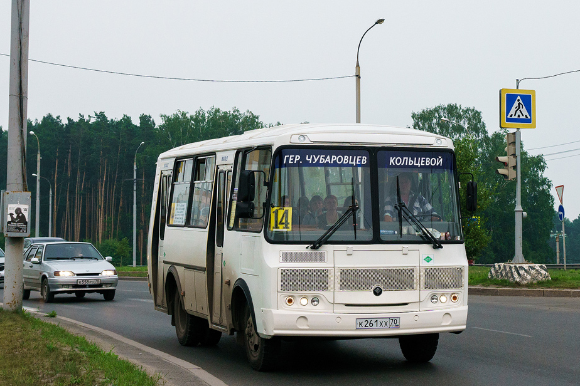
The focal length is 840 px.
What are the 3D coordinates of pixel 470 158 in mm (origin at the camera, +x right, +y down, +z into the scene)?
(10077, -1907, 46801)

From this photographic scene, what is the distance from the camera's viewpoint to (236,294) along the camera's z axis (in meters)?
10.0

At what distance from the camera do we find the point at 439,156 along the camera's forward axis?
9.85m

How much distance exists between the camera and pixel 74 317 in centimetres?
1711

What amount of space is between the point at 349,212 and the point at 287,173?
0.81 meters

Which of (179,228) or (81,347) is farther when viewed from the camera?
(179,228)

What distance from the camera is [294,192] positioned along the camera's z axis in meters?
9.27

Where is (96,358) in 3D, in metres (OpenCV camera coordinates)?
(-2.13, 1.83, 9.41)

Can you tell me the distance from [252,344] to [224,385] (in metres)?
1.30

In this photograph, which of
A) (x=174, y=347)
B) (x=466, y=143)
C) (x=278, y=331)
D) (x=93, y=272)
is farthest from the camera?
(x=466, y=143)

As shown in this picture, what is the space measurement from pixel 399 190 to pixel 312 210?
1.05m

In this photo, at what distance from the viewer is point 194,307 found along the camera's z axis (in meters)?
11.6

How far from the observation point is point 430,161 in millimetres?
9750

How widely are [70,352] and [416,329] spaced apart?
4.00m

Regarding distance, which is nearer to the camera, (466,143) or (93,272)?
(93,272)

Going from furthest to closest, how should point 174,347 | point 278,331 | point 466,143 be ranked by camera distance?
1. point 466,143
2. point 174,347
3. point 278,331

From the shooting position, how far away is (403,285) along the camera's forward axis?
9.25 m

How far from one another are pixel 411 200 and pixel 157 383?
3.46 metres

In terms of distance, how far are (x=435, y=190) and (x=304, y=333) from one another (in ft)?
7.43

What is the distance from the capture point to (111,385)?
7.80 m

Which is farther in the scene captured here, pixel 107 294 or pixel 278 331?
pixel 107 294

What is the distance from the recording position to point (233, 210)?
34.0ft

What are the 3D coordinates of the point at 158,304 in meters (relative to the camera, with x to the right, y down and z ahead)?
(-2.09, 1.77, 13.55)
